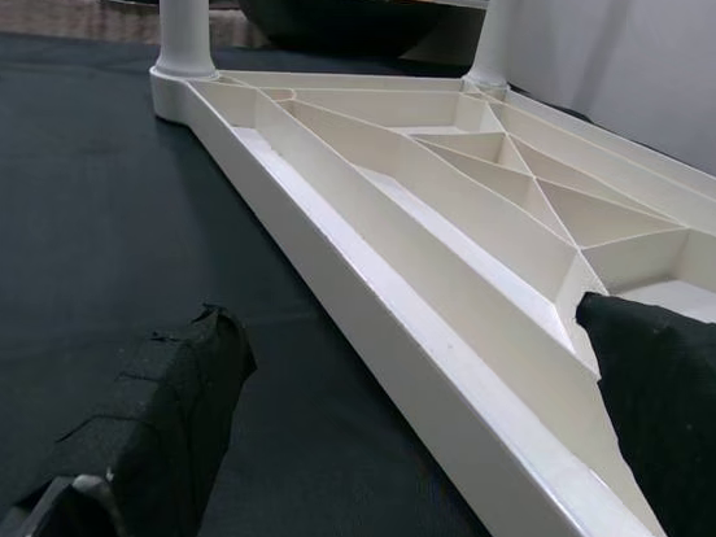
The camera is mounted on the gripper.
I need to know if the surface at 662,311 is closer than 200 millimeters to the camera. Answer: Yes.
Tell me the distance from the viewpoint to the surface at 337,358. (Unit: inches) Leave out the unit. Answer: 8.2
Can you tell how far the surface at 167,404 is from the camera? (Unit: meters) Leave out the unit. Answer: 0.071
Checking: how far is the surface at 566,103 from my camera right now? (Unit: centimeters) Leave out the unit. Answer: 70.8
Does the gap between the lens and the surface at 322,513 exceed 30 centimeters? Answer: No.
